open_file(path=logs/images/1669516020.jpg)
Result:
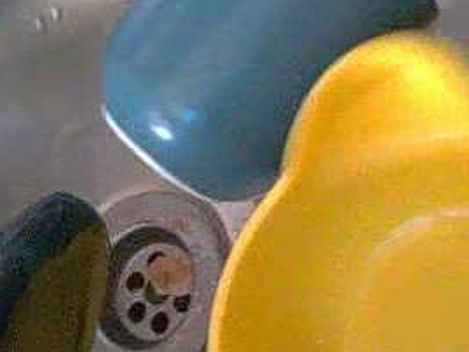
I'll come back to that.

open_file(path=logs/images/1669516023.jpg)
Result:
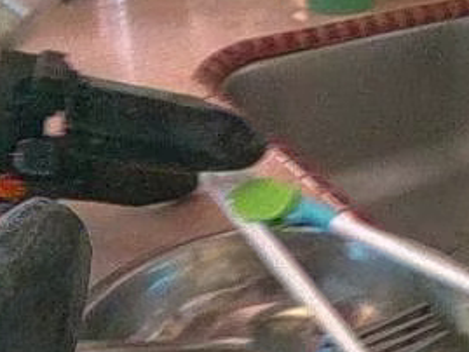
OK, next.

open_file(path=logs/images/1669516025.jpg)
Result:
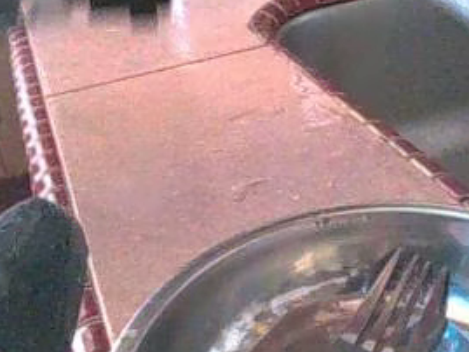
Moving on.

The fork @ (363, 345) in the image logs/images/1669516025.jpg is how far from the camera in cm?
20.8 centimetres
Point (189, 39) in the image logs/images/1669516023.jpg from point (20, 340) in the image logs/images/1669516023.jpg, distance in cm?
54.5 centimetres
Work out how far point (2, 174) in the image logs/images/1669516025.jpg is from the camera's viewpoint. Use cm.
73.3 centimetres
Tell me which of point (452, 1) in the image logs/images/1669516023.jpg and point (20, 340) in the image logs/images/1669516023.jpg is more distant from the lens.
point (452, 1) in the image logs/images/1669516023.jpg
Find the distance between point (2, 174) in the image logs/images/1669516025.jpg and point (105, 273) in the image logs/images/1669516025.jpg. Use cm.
49.1 centimetres
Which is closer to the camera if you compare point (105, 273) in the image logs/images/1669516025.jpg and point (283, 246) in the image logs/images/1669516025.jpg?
point (283, 246) in the image logs/images/1669516025.jpg
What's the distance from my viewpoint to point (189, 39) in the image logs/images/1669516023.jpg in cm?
60.5 centimetres
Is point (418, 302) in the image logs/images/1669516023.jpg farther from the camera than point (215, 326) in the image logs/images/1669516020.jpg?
yes
